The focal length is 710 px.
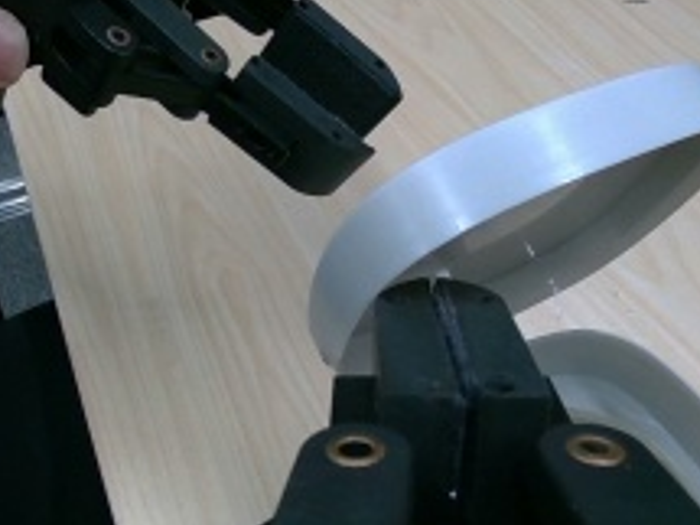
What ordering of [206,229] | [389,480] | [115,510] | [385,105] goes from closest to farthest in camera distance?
[389,480] < [385,105] < [115,510] < [206,229]

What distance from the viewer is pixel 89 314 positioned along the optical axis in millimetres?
303

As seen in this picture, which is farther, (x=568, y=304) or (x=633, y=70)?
(x=633, y=70)

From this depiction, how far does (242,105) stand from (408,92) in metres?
0.230

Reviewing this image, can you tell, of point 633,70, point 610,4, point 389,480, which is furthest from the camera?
point 610,4

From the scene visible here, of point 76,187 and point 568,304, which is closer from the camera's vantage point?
point 568,304

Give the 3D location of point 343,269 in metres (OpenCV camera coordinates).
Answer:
(-0.001, 0.001, 0.128)

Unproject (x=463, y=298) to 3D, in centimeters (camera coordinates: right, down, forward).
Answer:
(1.9, 0.6, 11.5)

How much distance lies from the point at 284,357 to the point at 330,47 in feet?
0.428

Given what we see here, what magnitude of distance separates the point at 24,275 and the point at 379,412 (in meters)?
1.113

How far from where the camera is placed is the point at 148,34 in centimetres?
16.6

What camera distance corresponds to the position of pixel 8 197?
1.181 meters

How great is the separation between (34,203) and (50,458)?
0.402 ft

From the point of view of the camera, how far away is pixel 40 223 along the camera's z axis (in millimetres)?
341

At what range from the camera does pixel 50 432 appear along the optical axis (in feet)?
1.045

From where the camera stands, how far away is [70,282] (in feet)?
1.035

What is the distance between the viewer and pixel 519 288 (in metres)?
0.189

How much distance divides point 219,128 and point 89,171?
0.201 meters

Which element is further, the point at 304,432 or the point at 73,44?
the point at 304,432

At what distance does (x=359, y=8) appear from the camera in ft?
1.494

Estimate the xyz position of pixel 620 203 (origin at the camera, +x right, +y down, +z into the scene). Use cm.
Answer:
(7.2, -1.6, 18.8)

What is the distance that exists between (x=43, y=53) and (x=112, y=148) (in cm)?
21.7

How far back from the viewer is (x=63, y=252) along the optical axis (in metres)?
0.327
